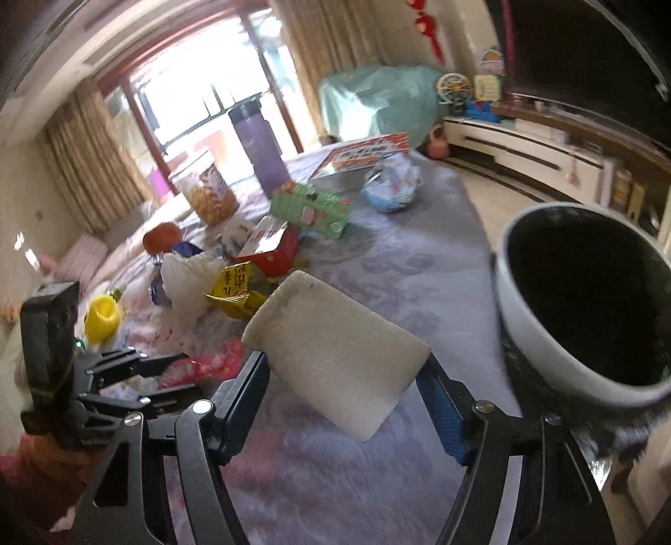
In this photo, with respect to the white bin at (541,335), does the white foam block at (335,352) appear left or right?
Left.
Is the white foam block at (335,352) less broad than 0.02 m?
No.
